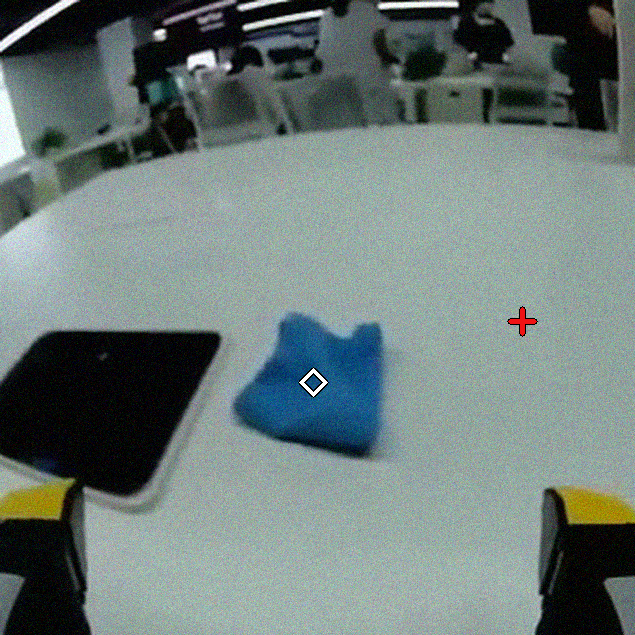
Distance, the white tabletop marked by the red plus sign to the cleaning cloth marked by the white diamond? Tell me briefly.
They're about 17.4 cm apart.
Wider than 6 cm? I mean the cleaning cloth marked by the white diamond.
Yes.
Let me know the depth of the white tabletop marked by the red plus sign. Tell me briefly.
28.1 cm, roughly.
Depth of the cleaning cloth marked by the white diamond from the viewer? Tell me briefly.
About 24.6 cm.
